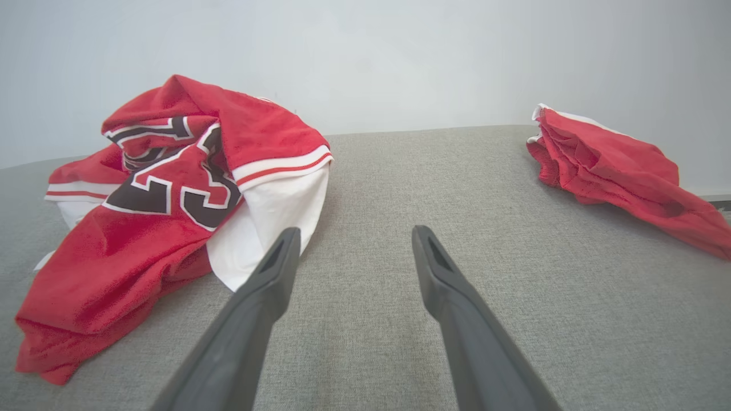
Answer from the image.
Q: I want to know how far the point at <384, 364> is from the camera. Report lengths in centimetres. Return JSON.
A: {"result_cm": 16.5}
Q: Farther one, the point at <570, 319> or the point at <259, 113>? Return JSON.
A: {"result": "point at <259, 113>"}
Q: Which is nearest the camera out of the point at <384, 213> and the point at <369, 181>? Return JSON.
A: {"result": "point at <384, 213>"}
